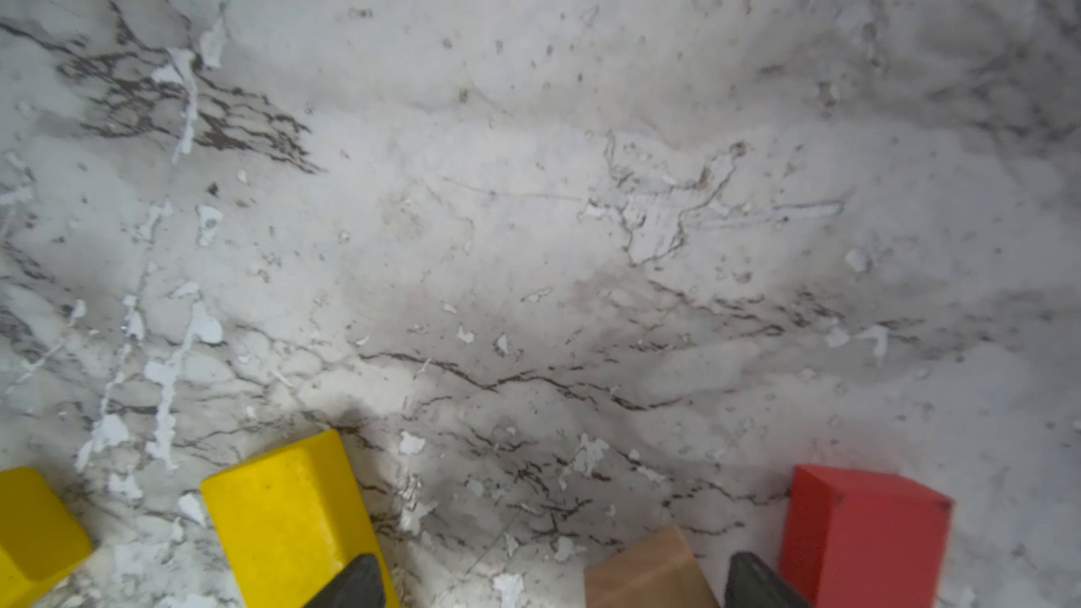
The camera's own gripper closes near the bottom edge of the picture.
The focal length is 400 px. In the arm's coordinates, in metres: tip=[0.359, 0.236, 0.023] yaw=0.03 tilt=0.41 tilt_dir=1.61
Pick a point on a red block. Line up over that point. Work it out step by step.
Red block: pixel (865, 555)
Spot straight below the gripper: (546, 545)
Gap right in the image ~ 0.076 m
Gap up in the image ~ 0.007 m (measured in the arm's xy plane; from this camera angle, the point appears below the landing spot)
Image right, in the arm's axes = (cos(yaw), sin(yaw)) = (cos(0.03), sin(0.03)) = (1.000, 0.030)
Image up, in the arm's axes = (-sin(yaw), cos(yaw)) = (-0.030, 1.000)
Move = gap right * image right + gap up * image up = 0.076 * (1.000, 0.030) + 0.007 * (-0.030, 1.000) = (0.076, 0.009) m
Goal = tip + move = (0.359, 0.236) + (0.076, 0.009) = (0.435, 0.245) m
Length of the move = sqrt(0.076**2 + 0.009**2) = 0.077 m
Already lined up (within 0.02 m)? 0.077 >= 0.02, so no
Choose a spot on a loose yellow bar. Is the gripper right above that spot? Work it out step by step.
Loose yellow bar: pixel (304, 542)
Spot straight below the gripper: (546, 545)
Gap right in the image ~ -0.058 m
Gap up in the image ~ 0.009 m
Image right, in the arm's axes = (cos(yaw), sin(yaw)) = (cos(0.03), sin(0.03)) = (1.000, 0.030)
Image up, in the arm's axes = (-sin(yaw), cos(yaw)) = (-0.030, 1.000)
Move = gap right * image right + gap up * image up = -0.058 * (1.000, 0.030) + 0.009 * (-0.030, 1.000) = (-0.058, 0.007) m
Goal = tip + move = (0.359, 0.236) + (-0.058, 0.007) = (0.301, 0.243) m
Length of the move = sqrt((-0.058)**2 + 0.007**2) = 0.058 m
Lined up (within 0.02 m)? 0.058 >= 0.02, so no
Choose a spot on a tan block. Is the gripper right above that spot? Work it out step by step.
Tan block: pixel (656, 604)
Spot straight below the gripper: (546, 545)
Gap right in the image ~ 0.027 m
Gap up in the image ~ -0.006 m
Image right, in the arm's axes = (cos(yaw), sin(yaw)) = (cos(0.03), sin(0.03)) = (1.000, 0.030)
Image up, in the arm's axes = (-sin(yaw), cos(yaw)) = (-0.030, 1.000)
Move = gap right * image right + gap up * image up = 0.027 * (1.000, 0.030) + (-0.006) * (-0.030, 1.000) = (0.027, -0.005) m
Goal = tip + move = (0.359, 0.236) + (0.027, -0.005) = (0.386, 0.231) m
Length of the move = sqrt(0.027**2 + (-0.005)**2) = 0.027 m
Lined up (within 0.02 m)? 0.027 >= 0.02, so no
